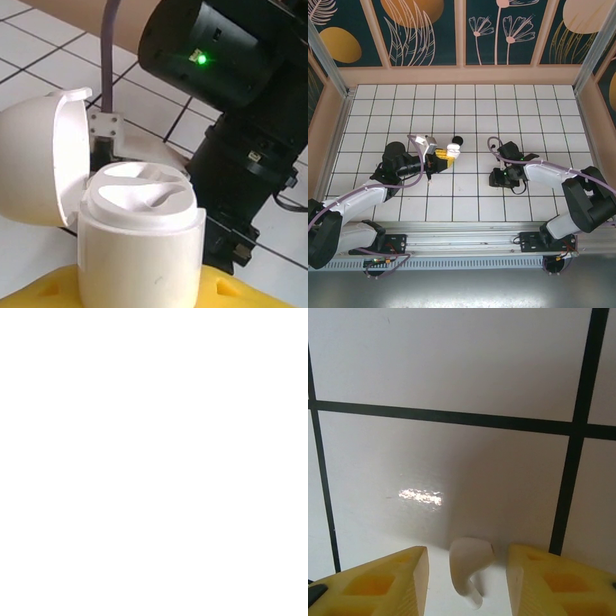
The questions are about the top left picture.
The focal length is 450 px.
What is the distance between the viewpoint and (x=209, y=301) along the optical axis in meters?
0.08

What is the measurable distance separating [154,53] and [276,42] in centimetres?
6.7

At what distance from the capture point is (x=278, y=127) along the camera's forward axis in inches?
10.66

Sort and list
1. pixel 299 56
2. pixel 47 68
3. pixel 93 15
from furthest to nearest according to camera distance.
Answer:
pixel 93 15, pixel 47 68, pixel 299 56

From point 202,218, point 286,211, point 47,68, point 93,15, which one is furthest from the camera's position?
point 93,15

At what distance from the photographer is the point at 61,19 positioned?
774mm

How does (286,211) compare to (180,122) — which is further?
(180,122)

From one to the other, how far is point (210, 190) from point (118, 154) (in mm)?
63

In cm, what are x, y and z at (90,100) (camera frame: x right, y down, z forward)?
(-7.9, -6.6, 54.5)

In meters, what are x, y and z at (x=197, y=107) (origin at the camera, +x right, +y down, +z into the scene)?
(0.060, -0.066, 0.630)

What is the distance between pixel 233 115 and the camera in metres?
0.29

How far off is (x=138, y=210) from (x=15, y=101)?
44.4 cm

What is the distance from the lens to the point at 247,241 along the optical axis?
26.9 cm

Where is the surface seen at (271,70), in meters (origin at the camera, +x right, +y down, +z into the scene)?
(0.065, -0.046, 0.248)

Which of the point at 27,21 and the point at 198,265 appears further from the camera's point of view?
the point at 27,21

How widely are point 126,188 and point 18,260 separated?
0.28 meters

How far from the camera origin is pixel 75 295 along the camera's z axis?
7.7cm

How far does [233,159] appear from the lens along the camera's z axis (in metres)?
0.28

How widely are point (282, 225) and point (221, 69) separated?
288 mm

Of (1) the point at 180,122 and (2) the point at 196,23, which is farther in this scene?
(1) the point at 180,122

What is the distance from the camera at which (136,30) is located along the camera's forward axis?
748 mm

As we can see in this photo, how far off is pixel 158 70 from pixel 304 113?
9.3 cm

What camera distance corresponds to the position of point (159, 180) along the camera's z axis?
0.276ft
